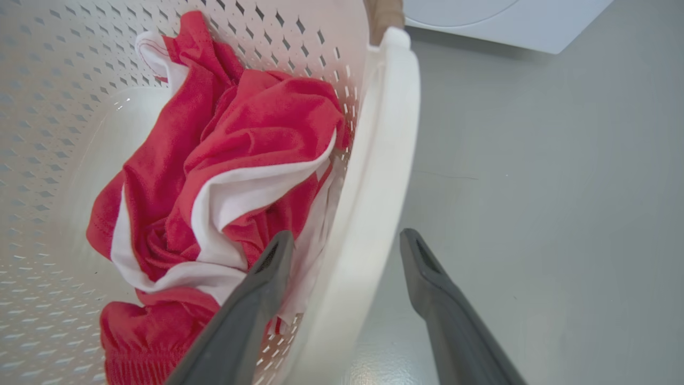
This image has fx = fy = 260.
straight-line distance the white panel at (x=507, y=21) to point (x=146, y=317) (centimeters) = 30
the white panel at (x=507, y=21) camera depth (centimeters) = 19
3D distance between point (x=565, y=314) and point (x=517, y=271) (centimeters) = 4
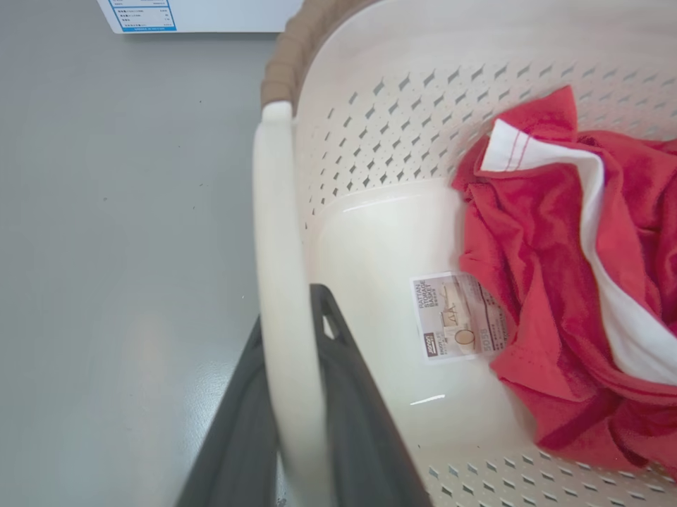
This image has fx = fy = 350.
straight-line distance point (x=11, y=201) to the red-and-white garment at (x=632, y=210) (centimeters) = 38
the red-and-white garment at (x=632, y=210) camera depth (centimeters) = 20
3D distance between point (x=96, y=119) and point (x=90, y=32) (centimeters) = 7
